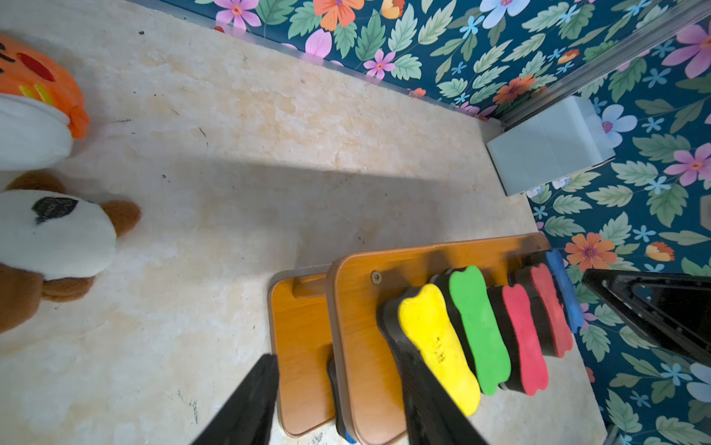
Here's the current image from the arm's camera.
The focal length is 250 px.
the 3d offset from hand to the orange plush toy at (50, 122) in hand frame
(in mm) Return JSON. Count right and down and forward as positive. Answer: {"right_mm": -201, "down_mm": -70, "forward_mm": 118}
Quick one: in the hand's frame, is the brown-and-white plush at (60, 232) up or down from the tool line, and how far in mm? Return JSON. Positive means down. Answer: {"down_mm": -8}
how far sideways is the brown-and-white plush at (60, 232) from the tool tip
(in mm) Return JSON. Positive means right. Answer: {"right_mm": -192}
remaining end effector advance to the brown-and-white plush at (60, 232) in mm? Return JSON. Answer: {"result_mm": 85}
